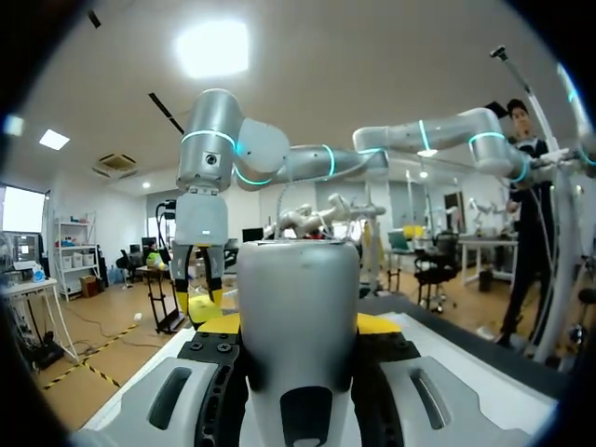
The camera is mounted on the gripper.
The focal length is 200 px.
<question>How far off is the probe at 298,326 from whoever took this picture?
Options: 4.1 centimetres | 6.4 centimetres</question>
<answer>6.4 centimetres</answer>
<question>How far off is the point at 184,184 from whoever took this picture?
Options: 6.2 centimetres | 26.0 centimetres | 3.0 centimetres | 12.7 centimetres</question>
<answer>26.0 centimetres</answer>
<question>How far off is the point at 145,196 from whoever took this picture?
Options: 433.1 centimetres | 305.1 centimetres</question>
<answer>433.1 centimetres</answer>
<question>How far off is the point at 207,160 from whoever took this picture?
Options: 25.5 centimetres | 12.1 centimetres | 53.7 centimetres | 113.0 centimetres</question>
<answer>25.5 centimetres</answer>
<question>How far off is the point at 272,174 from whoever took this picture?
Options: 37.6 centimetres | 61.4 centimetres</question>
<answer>37.6 centimetres</answer>
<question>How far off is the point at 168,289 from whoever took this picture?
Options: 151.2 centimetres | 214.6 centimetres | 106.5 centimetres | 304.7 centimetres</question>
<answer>304.7 centimetres</answer>
